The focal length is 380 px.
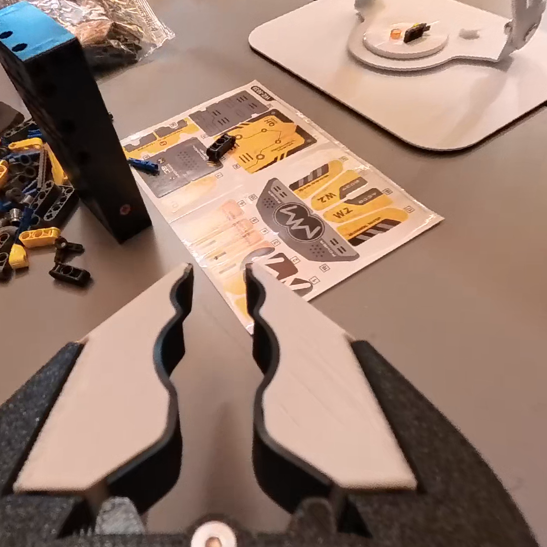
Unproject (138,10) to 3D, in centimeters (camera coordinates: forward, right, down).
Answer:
(35.9, -12.7, -24.0)

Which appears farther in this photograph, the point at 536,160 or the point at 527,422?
the point at 536,160

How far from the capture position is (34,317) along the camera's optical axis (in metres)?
0.191

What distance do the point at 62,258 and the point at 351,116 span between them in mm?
219

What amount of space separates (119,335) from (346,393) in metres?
0.057

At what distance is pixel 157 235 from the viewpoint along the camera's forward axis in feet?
0.743

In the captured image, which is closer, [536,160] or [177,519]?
[177,519]

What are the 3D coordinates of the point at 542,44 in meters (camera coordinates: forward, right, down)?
(0.327, 0.195, -0.167)

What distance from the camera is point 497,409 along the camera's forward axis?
0.167m

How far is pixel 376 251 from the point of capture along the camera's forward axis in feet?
0.715

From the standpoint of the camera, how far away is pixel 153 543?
0.047 meters

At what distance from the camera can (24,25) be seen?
0.510ft

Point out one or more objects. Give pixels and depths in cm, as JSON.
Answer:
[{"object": "black block", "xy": [67, 127], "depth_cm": 16.3}, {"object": "sticker sheet", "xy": [282, 196], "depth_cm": 24.4}]

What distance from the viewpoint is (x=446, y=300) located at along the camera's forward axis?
199 mm

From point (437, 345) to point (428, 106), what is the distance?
0.599ft

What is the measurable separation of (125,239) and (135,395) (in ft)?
0.547

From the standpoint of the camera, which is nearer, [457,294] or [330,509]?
[330,509]

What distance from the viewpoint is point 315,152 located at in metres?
0.268
